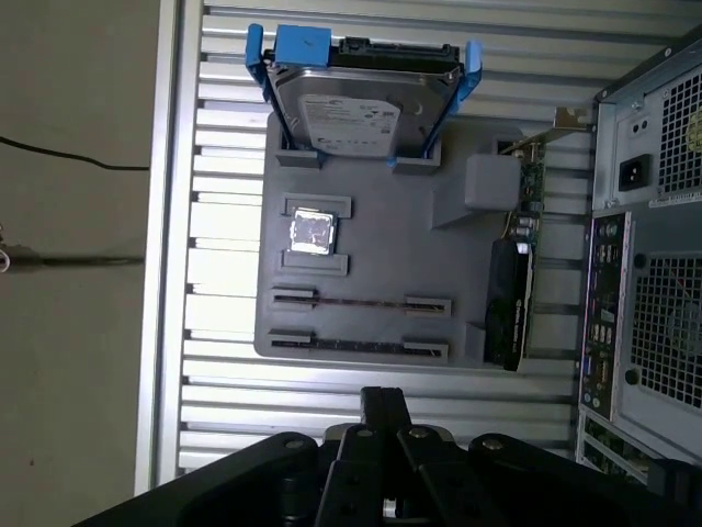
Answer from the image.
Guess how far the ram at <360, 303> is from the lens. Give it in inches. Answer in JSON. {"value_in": 14.3}
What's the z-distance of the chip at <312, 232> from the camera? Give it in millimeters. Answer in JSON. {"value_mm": 352}
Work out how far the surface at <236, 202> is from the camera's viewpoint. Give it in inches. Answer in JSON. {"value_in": 14.5}
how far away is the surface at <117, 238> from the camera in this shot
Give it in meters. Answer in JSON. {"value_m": 1.158}
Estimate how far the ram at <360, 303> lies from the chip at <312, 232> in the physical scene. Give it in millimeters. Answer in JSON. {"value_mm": 72}
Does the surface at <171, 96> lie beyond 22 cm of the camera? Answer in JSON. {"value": true}
